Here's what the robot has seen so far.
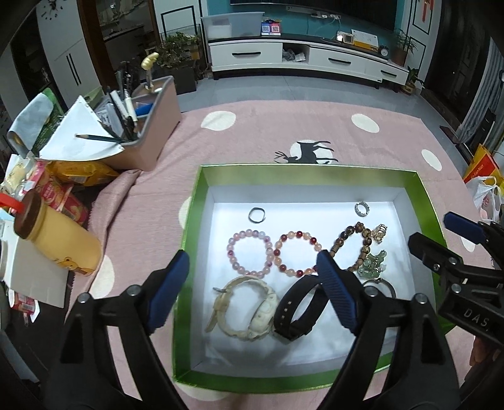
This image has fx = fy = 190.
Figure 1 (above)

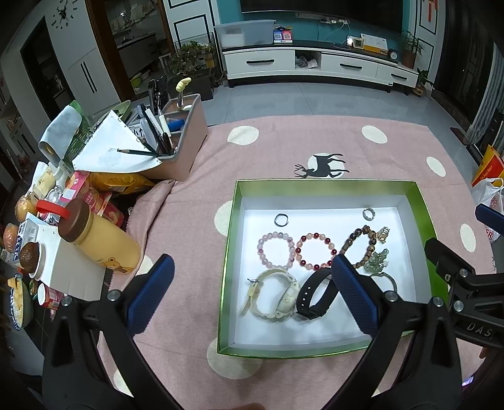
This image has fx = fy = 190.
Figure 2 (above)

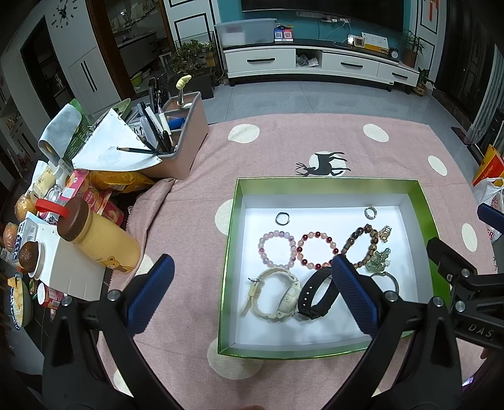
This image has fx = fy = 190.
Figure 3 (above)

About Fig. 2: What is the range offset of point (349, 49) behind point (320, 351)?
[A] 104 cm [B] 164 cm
[A]

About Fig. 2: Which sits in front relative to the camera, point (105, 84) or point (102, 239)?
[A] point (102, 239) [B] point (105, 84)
[A]

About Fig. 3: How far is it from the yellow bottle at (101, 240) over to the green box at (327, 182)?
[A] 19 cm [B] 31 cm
[B]

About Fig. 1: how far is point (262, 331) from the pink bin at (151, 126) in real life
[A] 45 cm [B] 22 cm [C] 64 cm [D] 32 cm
[D]

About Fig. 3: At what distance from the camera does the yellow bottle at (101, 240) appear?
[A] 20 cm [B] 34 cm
[A]

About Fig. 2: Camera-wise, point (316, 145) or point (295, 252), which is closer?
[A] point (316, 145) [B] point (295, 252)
[B]

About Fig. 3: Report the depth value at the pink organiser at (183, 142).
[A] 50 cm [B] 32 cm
[B]

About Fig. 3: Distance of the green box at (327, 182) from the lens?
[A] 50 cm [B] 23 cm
[B]

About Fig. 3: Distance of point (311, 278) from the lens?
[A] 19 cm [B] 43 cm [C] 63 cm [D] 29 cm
[A]

